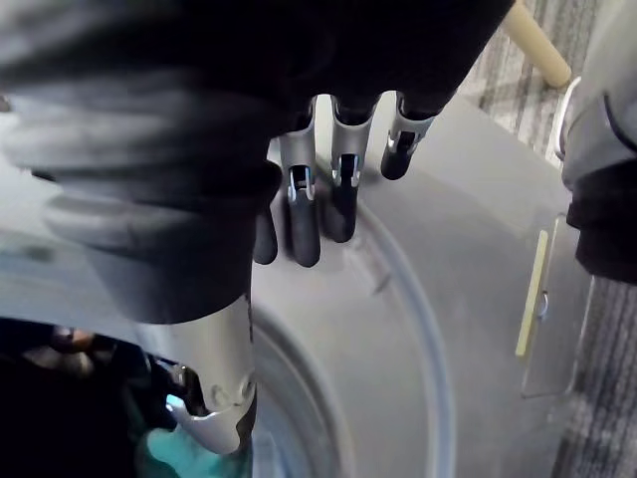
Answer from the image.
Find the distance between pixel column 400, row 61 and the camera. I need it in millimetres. Approx. 62 mm
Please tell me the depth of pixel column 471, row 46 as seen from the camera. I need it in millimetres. Approx. 63 mm
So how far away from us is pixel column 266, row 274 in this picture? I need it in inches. Approx. 6.1 in
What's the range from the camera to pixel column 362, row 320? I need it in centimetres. Approx. 18.0 cm
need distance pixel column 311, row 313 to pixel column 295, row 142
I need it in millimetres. Approx. 89 mm
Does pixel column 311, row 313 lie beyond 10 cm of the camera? Yes
